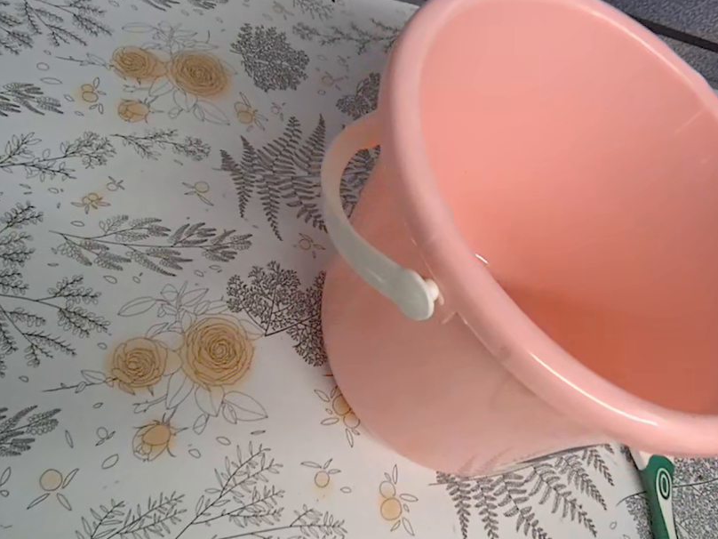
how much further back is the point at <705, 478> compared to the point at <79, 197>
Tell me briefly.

It's 82 mm deeper.

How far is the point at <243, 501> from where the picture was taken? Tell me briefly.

About 311 mm from the camera.

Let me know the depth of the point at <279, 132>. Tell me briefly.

The point at <279, 132> sits about 429 mm away.

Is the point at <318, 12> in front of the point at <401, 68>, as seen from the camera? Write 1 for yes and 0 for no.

0

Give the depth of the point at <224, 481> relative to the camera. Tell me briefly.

The camera is 311 mm from the point at <224, 481>.

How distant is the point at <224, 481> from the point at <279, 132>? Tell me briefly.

I get 227 mm.

